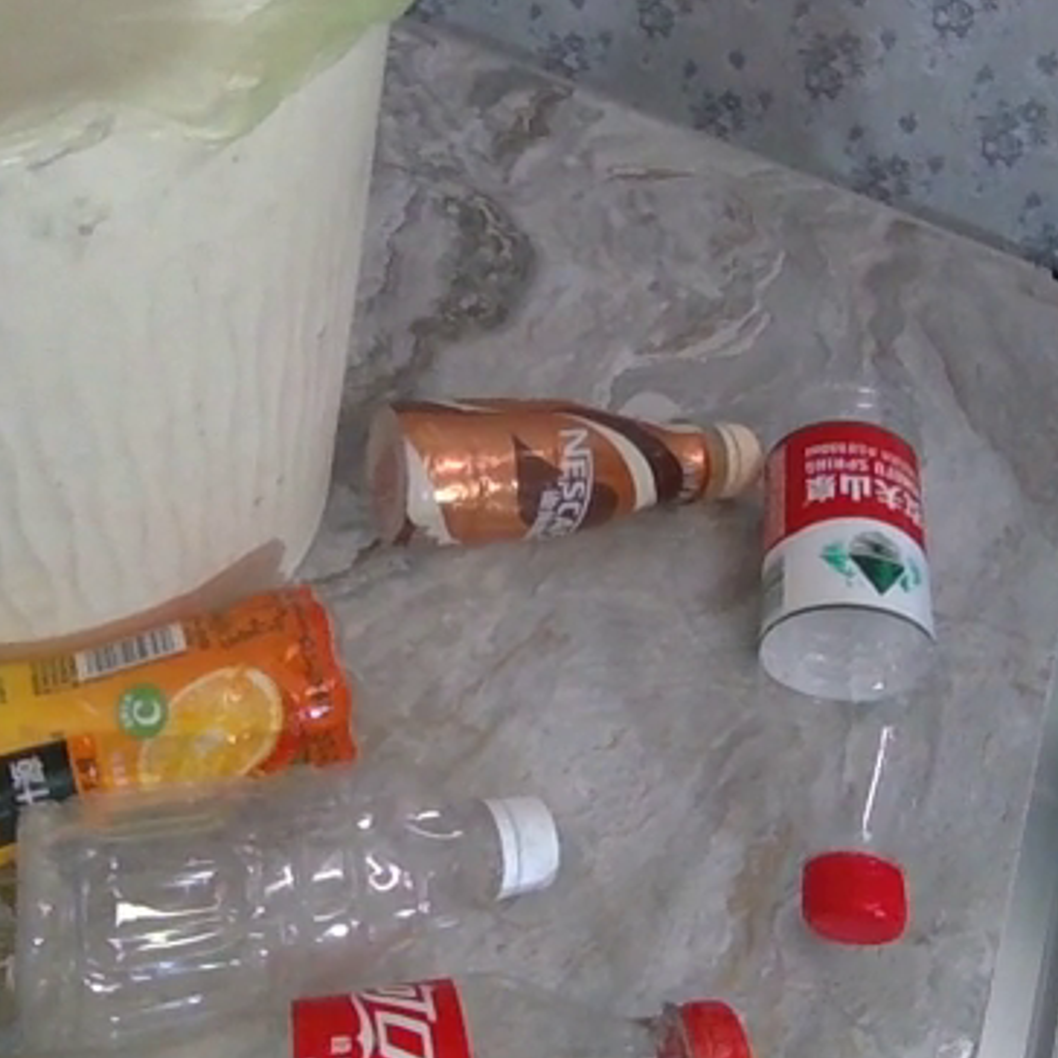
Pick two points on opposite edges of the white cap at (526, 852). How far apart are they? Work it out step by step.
Physical size ≈ 2.9 cm
Endpoints: (519, 796), (531, 891)
Size in the image = sqrt((531 - 519)^2 + (891 - 796)^2) = 96 px
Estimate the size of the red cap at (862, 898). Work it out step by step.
Physical size ≈ 3.1 cm
Endpoints: (803, 898), (905, 898)
Size in the image = 905 - 803 = 102 px
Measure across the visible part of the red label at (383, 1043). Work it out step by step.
Physical size ≈ 4.4 cm
Endpoints: (295, 1043), (466, 1043)
Size in the image = 466 - 295 = 171 px
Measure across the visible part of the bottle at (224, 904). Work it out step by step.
Physical size ≈ 15.7 cm
Endpoints: (20, 931), (556, 861)
Size in the image = sqrt((556 - 20)^2 + (931 - 861)^2) = 541 px
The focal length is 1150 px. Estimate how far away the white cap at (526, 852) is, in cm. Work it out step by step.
Distance from the camera = focal length * physical size / size in the image = 1150 * 2.9 / 96 = 34.7 cm
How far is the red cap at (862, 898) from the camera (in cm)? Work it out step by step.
Distance from the camera = focal length * physical size / size in the image = 1150 * 3.1 / 102 = 35.0 cm
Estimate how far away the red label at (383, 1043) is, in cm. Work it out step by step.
Distance from the camera = focal length * physical size / size in the image = 1150 * 4.4 / 171 = 29.6 cm
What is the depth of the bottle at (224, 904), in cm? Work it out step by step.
Distance from the camera = focal length * physical size / size in the image = 1150 * 15.7 / 541 = 33.4 cm
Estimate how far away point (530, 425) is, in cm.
44.1
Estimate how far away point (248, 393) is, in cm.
33.0
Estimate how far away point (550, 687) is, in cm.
43.5
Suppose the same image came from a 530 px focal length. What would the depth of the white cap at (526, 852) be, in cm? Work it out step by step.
Distance from the camera = focal length * physical size / size in the image = 530 * 2.9 / 96 = 16.0 cm
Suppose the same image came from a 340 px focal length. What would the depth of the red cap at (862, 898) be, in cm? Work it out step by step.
Distance from the camera = focal length * physical size / size in the image = 340 * 3.1 / 102 = 10.3 cm
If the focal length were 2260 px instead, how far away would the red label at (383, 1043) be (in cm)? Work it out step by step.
Distance from the camera = focal length * physical size / size in the image = 2260 * 4.4 / 171 = 58.2 cm
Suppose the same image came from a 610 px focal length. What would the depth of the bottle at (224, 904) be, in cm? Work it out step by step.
Distance from the camera = focal length * physical size / size in the image = 610 * 15.7 / 541 = 17.7 cm
